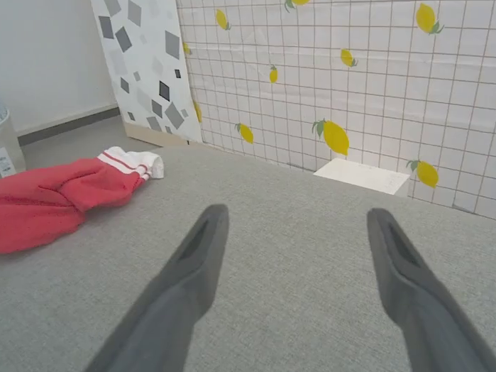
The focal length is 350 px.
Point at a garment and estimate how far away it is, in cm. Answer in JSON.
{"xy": [25, 210], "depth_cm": 31.4}
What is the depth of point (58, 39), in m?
1.64
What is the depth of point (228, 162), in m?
0.49
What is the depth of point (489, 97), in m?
0.69
